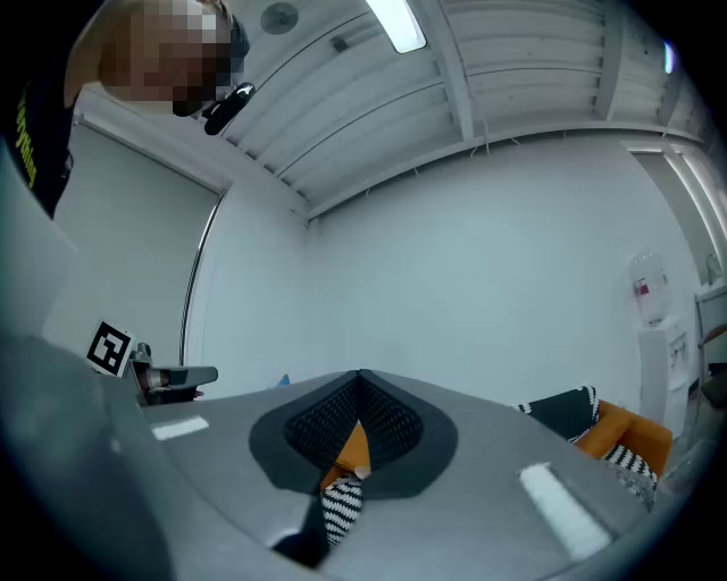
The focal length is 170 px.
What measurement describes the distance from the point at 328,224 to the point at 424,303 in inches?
56.92

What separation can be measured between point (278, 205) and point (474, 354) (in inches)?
86.09

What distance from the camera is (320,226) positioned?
2.03 meters

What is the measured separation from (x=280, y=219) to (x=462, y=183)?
180.3 centimetres

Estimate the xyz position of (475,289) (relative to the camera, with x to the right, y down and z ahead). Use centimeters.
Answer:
(76.1, 1.3, 104.8)

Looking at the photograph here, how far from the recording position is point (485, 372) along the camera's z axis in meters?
0.89

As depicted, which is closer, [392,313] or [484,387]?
[484,387]

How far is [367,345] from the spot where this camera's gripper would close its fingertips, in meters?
1.31

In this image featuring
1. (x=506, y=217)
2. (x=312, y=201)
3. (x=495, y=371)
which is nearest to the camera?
(x=495, y=371)

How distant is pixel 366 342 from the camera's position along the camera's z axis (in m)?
1.36

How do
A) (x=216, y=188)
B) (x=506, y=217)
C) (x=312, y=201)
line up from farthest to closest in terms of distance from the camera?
(x=312, y=201), (x=216, y=188), (x=506, y=217)

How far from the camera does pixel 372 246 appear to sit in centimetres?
156.8

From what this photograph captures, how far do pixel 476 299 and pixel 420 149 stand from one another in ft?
4.68

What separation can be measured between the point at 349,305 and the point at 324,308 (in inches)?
11.72

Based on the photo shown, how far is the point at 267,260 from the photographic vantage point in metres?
1.44

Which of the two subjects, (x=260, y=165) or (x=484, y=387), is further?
(x=260, y=165)

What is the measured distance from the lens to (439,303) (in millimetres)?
1155

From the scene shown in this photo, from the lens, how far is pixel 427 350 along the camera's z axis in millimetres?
1112

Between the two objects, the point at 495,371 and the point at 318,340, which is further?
the point at 318,340

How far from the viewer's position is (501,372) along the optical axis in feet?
2.74

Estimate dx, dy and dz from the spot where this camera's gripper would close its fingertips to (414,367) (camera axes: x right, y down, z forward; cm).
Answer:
(36.5, 50.9, 102.2)

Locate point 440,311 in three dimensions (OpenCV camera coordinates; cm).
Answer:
(53.8, 16.5, 113.9)

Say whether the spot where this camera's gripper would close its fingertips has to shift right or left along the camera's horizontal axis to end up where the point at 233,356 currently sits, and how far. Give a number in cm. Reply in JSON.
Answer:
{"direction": "left", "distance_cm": 91.2}

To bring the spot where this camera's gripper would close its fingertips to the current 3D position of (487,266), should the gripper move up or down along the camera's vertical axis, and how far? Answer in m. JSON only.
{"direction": "up", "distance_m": 0.206}

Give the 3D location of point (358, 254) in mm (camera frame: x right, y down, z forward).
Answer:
(-49, -321, 1626)

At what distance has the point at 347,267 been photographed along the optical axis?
1653 mm

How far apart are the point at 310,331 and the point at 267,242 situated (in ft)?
3.16
